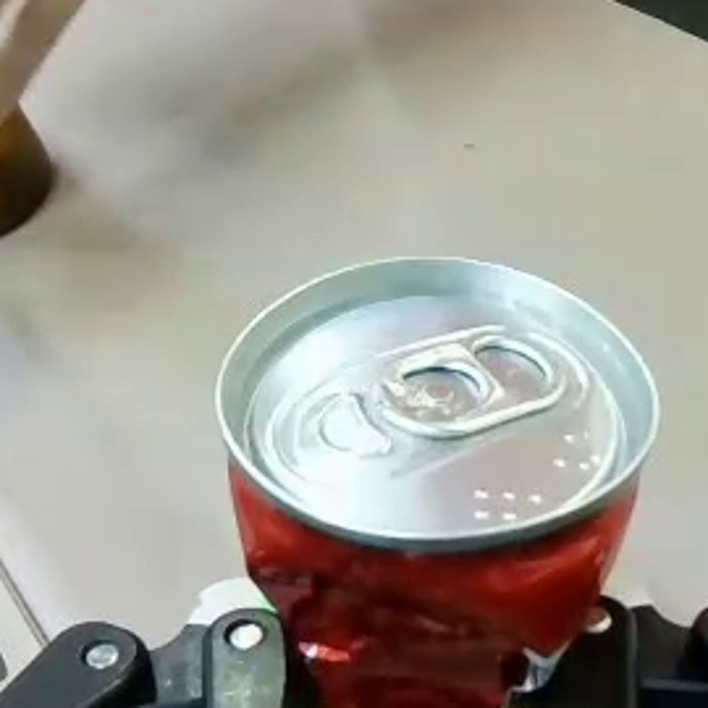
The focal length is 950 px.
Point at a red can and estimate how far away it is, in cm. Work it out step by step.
Position in the image: (439, 426)
Opposite edges: (249, 576), (627, 512)
Size in the image = √((627 − 249)² + (576 − 512)²) = 383 px
Real size ≈ 4.8 cm
Depth = focal length × real size ÷ size in the image = 950 × 4.8 ÷ 383 = 11.9 cm
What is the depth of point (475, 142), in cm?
32.1
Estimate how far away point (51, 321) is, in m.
0.308
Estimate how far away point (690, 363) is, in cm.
24.6
